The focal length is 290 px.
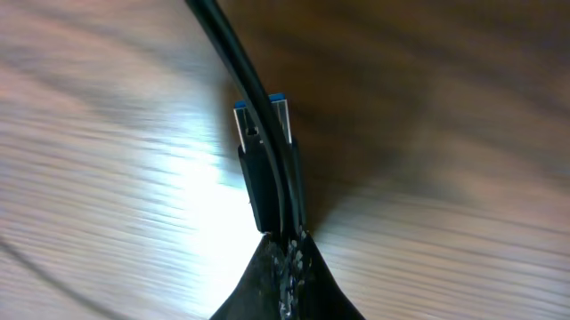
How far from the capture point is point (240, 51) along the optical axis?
0.067 metres

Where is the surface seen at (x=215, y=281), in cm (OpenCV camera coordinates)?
(-2.6, 4.8, 11.2)

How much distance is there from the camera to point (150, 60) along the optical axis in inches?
2.91

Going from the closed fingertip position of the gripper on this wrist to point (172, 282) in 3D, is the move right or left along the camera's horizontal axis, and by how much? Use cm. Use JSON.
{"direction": "left", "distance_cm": 4.3}

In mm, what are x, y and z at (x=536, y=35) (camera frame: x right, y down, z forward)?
(59, -29, 66)

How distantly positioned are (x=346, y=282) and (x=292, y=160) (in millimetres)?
60

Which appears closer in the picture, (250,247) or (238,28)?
(238,28)

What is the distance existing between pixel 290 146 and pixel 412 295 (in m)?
0.080

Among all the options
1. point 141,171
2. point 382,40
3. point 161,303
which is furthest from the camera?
point 161,303

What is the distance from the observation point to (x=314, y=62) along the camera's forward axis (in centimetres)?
7.2

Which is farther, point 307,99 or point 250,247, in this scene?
point 250,247

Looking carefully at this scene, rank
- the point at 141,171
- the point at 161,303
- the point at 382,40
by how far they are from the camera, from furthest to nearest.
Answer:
1. the point at 161,303
2. the point at 141,171
3. the point at 382,40

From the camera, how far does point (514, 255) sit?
0.098m

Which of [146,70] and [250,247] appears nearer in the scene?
[146,70]

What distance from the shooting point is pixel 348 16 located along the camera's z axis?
0.067 metres

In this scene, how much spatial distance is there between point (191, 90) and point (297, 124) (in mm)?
30

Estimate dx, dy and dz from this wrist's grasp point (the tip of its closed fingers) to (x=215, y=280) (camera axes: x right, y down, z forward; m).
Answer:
(-0.026, 0.012, 0.017)

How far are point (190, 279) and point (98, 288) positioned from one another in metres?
0.041

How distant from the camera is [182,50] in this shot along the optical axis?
2.85 inches

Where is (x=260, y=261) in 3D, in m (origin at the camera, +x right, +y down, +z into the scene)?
(-0.006, 0.026, 0.074)

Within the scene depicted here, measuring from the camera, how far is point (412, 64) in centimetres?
7.1

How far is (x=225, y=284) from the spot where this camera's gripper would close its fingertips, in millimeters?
31

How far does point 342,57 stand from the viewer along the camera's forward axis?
2.80 inches

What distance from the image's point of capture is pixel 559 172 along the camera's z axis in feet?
0.270

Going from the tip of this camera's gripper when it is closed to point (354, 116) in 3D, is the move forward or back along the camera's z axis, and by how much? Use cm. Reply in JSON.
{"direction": "back", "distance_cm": 1.7}

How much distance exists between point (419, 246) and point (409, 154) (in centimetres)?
3.7
